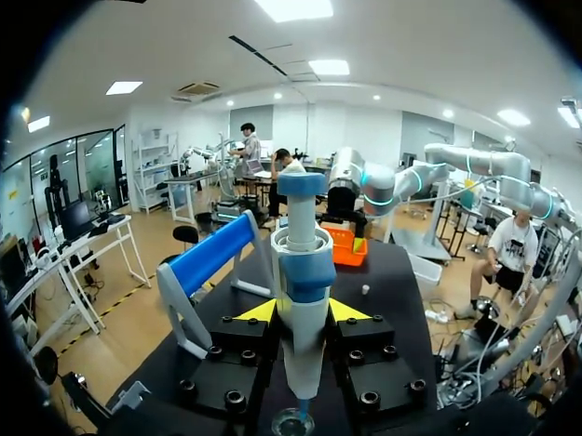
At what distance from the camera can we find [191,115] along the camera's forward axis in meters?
4.544

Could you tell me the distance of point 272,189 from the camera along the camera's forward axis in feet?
9.194

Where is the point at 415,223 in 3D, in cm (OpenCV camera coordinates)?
(236.6, 8.5, 322.9)

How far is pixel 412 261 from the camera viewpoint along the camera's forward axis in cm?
169.4

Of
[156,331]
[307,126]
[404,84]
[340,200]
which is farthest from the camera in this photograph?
[307,126]

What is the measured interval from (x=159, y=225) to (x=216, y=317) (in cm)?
328.9

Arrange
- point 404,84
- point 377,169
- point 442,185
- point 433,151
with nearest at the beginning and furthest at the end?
point 377,169
point 433,151
point 442,185
point 404,84

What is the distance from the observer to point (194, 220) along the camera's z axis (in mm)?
3026

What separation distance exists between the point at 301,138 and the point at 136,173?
14.731ft

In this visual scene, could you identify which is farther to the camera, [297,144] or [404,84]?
[297,144]

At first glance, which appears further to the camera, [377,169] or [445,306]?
[445,306]

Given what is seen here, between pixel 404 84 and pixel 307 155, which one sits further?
pixel 307 155

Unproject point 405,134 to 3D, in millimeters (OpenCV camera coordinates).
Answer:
(3096, -2347, 4415)

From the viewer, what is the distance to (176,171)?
4501 mm

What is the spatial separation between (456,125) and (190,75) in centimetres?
658.0

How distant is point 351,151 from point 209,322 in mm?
680

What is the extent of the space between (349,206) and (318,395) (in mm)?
447

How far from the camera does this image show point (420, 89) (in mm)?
2564

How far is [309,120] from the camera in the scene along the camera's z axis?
5.188 metres

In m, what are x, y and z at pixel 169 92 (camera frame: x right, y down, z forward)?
(-2.585, -2.659, 2.930)

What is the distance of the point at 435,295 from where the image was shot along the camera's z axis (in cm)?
146.6

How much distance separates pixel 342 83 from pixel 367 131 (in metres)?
1.954

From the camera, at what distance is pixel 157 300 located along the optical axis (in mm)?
1408
